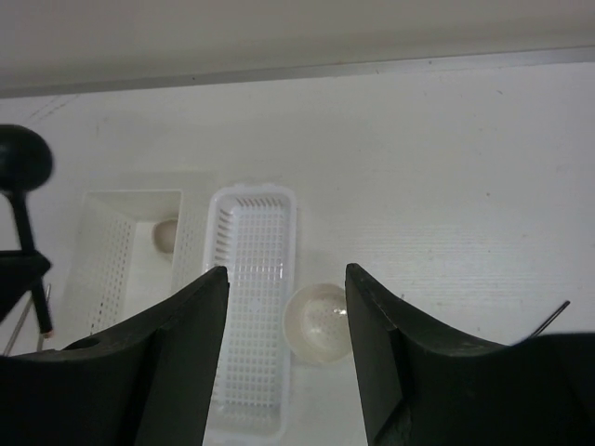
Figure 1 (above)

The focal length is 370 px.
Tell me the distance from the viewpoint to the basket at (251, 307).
434 millimetres
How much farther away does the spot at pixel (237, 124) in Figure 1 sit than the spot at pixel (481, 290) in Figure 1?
107 millimetres
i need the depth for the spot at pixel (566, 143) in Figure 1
426 millimetres
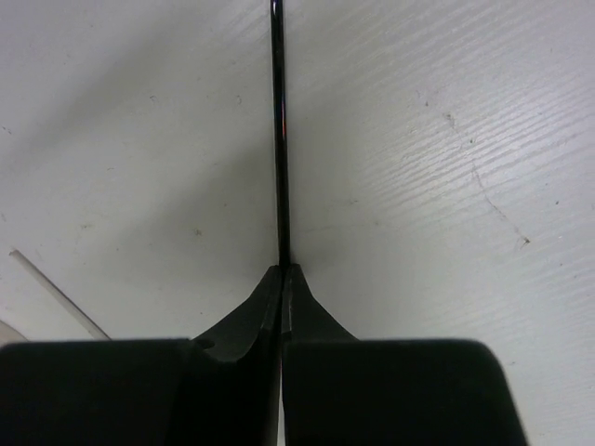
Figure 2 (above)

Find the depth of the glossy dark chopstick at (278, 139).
122 millimetres
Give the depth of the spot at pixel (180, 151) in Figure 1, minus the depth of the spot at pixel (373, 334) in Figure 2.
343 millimetres
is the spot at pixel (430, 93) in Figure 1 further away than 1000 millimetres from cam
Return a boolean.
false
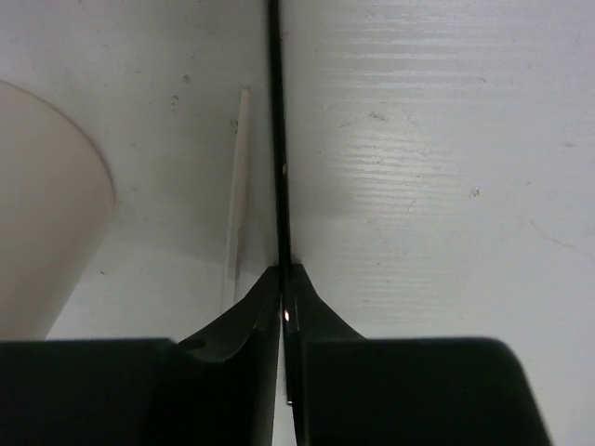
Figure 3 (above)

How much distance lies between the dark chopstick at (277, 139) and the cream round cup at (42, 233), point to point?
68 millimetres
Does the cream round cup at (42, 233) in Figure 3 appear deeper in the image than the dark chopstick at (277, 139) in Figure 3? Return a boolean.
false
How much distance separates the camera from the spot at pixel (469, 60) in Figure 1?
484 millimetres
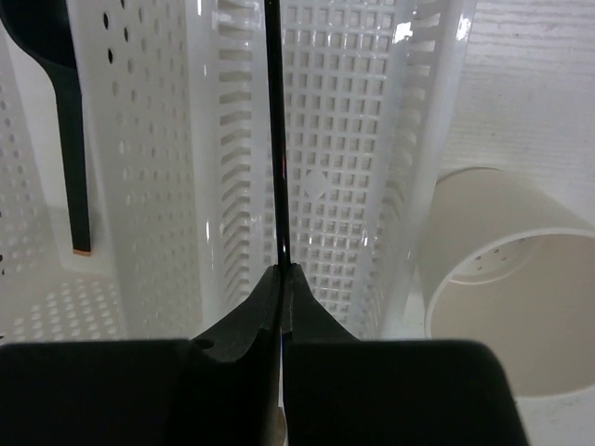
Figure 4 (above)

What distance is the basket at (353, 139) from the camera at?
190 millimetres
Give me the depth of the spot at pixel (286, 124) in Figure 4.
191 millimetres
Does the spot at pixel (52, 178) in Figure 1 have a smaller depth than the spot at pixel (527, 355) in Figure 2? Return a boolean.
false
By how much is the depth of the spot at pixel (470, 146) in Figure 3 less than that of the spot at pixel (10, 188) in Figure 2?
24 millimetres
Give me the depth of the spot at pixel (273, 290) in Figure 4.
113 millimetres
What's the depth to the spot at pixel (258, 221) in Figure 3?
134 millimetres
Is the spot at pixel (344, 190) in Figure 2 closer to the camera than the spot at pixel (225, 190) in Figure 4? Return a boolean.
true
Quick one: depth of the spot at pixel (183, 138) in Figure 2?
125 millimetres
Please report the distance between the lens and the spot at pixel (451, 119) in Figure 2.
114 millimetres
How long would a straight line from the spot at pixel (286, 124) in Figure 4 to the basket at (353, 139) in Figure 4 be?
36 millimetres
